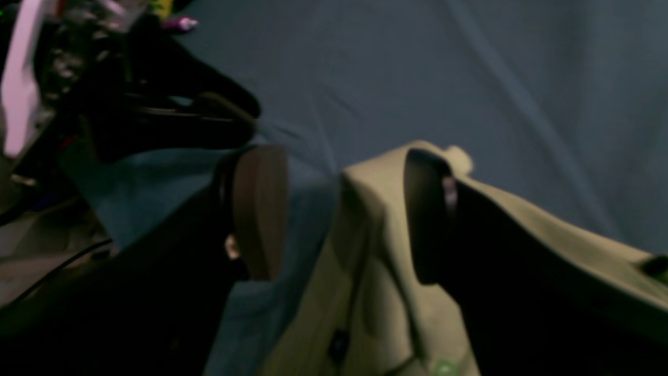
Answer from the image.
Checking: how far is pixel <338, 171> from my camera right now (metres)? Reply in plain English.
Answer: The distance between the lens and pixel <338, 171> is 0.242 m.
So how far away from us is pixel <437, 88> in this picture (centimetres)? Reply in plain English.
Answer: The estimated depth of pixel <437, 88> from the camera is 22.7 cm.
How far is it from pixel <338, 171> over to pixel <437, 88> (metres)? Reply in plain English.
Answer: A straight line from pixel <338, 171> to pixel <437, 88> would be 0.094 m long.
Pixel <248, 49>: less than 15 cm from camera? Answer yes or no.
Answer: No
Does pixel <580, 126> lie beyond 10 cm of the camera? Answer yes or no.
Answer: Yes
